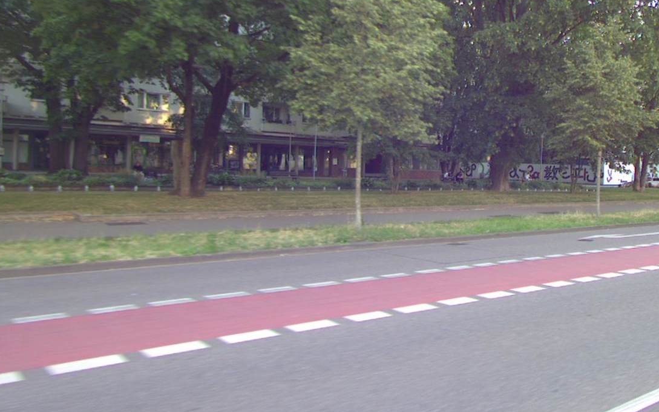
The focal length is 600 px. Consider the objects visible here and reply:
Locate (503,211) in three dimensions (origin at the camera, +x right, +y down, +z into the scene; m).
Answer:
(6.43, 0.20, 21.65)

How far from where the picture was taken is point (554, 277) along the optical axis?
8820 millimetres

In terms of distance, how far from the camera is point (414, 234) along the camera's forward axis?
45.7ft

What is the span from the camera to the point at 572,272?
366 inches

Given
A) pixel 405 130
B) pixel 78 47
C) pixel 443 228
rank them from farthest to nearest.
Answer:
pixel 78 47 → pixel 443 228 → pixel 405 130

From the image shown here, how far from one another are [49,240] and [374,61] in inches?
292

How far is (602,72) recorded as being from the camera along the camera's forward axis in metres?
19.3

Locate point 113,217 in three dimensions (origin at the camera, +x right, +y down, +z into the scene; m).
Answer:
(-5.33, 0.26, 15.66)

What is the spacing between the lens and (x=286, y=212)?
1832 cm

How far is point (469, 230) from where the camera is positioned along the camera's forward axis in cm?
1497

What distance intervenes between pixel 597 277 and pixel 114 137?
165 ft

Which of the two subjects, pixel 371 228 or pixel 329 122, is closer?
pixel 371 228

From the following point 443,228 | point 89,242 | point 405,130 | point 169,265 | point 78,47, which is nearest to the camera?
point 169,265

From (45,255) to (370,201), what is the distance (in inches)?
495

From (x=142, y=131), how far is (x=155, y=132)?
1.00m

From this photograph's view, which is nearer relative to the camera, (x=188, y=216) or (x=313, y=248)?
(x=313, y=248)

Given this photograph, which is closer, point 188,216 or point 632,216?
point 188,216

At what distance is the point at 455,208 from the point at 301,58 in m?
10.6

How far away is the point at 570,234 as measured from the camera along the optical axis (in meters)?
15.5

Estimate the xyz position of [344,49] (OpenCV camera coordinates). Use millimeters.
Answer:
(364, -3623, 14358)

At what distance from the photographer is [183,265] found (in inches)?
401

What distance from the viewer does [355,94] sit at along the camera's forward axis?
13.9 metres

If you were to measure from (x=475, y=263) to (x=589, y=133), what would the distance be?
1191cm
